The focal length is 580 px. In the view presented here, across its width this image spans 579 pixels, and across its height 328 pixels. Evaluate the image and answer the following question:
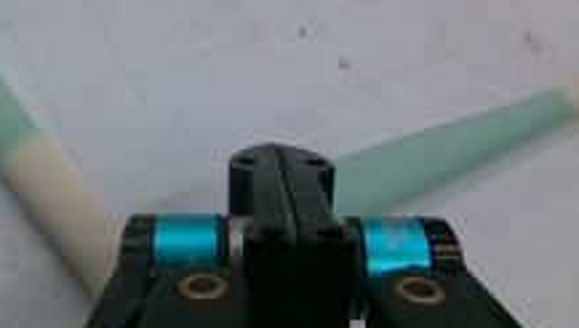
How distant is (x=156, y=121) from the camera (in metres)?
0.130

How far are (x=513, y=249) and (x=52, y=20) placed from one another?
126 millimetres

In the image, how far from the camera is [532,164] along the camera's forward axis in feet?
0.551

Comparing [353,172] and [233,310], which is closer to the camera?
[233,310]

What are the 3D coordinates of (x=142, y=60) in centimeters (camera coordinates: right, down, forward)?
(-3.6, -2.5, 13.7)

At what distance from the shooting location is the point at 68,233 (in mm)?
106

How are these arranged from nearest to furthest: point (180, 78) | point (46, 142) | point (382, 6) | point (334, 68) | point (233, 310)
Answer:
point (233, 310), point (46, 142), point (180, 78), point (334, 68), point (382, 6)

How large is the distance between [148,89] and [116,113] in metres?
0.011

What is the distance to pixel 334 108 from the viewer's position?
5.98 inches

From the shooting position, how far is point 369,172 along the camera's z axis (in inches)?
5.32

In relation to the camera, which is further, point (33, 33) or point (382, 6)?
point (382, 6)

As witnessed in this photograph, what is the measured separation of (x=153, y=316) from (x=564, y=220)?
0.431ft

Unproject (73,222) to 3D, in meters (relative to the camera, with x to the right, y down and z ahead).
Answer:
(-0.042, 0.011, 0.107)

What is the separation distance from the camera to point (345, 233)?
7.7 centimetres

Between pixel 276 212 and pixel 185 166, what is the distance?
5.2 cm

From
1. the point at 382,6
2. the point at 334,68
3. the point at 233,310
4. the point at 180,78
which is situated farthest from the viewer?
the point at 382,6

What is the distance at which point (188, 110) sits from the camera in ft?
0.442

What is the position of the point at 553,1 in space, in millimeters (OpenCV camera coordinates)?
(91, -57, 215)

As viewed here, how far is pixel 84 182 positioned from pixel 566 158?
134mm

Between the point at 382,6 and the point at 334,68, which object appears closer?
the point at 334,68

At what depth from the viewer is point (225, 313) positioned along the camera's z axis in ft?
0.213

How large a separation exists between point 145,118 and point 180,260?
0.059 metres

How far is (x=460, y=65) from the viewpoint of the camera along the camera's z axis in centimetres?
17.8
